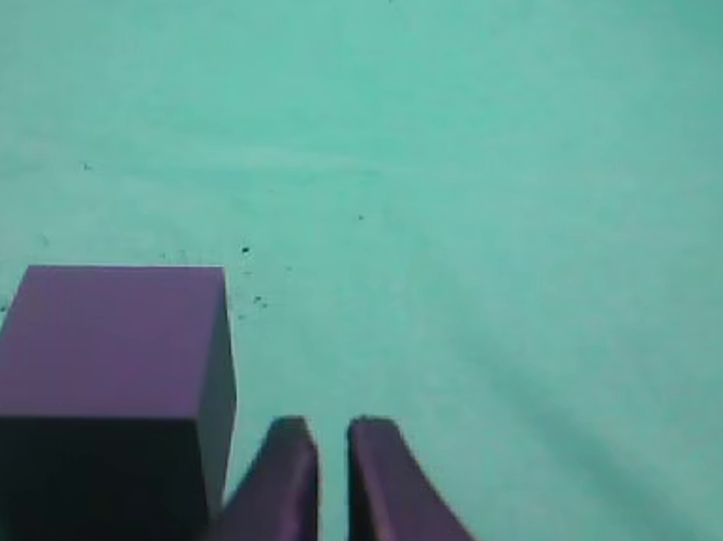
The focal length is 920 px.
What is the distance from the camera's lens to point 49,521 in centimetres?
24.2

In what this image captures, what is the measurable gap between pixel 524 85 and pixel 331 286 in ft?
0.548

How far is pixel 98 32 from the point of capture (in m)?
0.473

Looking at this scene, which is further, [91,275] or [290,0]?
[290,0]

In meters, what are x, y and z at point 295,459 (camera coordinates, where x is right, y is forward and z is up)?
(-0.007, 0.102, -0.021)

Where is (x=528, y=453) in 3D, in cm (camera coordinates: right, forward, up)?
(4.9, 27.6, -5.3)

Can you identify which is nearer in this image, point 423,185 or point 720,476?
point 720,476

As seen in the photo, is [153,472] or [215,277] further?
[215,277]

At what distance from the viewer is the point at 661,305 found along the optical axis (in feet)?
1.063

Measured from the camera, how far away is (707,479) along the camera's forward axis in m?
0.270

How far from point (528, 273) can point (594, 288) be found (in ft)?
0.076

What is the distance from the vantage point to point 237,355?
30.4cm

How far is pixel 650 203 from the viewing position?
0.367 m

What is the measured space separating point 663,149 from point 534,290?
11.2 centimetres

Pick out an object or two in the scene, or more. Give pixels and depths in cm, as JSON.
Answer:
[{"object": "small dark purple cube block", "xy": [107, 393], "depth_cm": 22.0}]

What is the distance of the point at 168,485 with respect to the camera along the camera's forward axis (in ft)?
0.757

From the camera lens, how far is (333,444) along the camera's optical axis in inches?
10.94

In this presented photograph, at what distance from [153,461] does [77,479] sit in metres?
0.021
